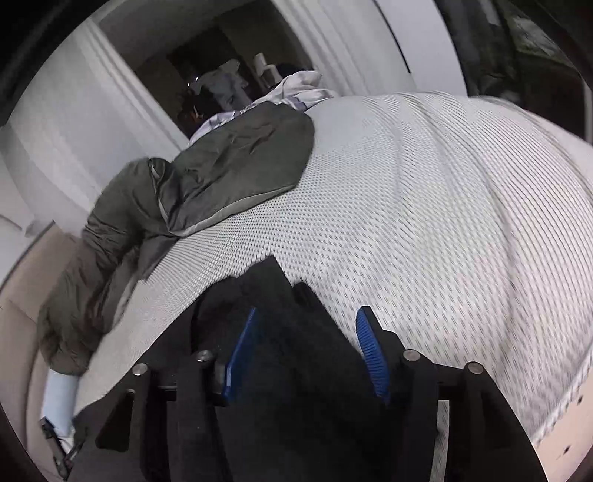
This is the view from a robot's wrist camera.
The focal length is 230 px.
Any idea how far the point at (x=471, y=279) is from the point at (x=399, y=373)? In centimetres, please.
16.6 cm

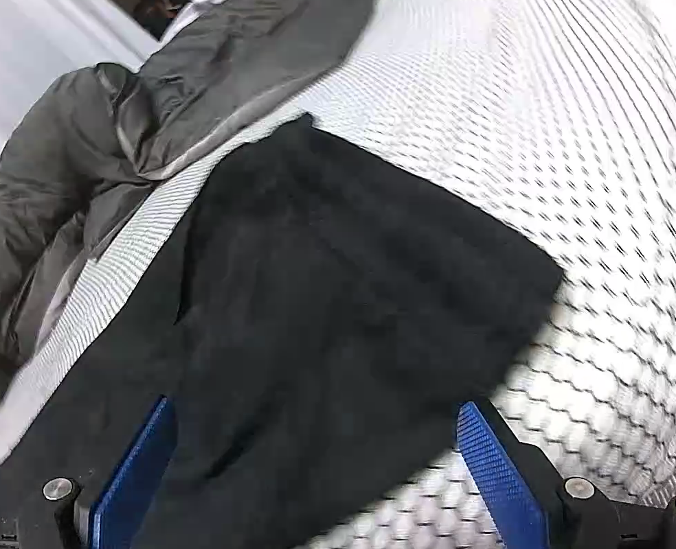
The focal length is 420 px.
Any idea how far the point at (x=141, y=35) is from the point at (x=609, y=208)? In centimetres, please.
180.1 cm

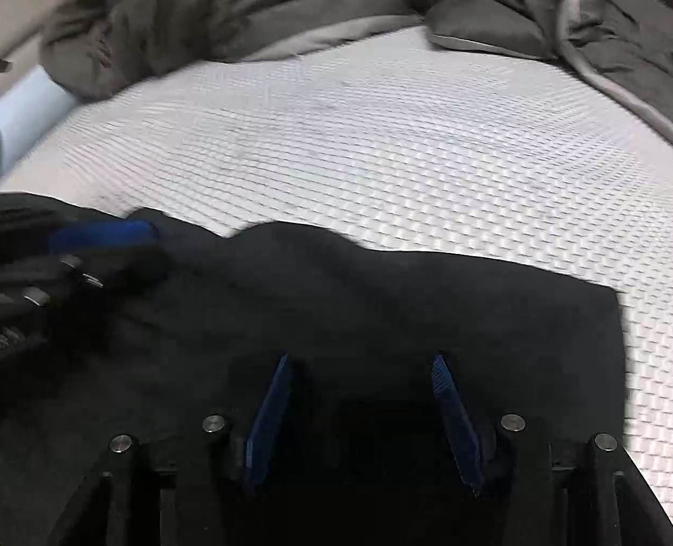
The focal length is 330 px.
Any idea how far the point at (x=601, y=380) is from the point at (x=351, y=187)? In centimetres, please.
16.1 cm

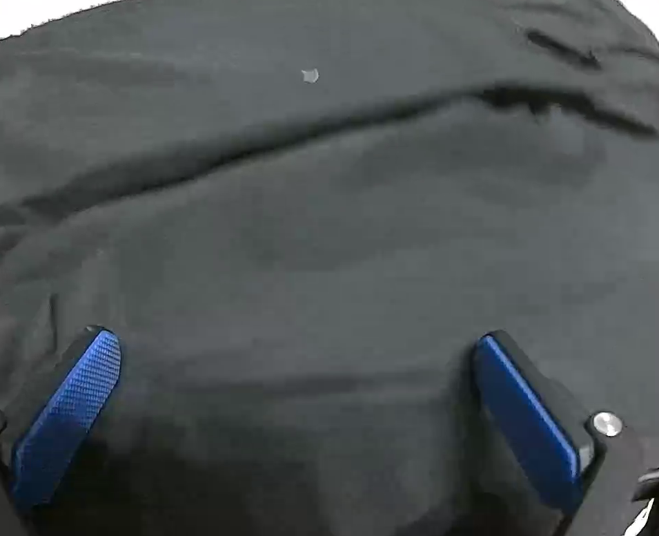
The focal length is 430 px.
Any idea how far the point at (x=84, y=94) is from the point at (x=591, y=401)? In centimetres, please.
26.8 cm

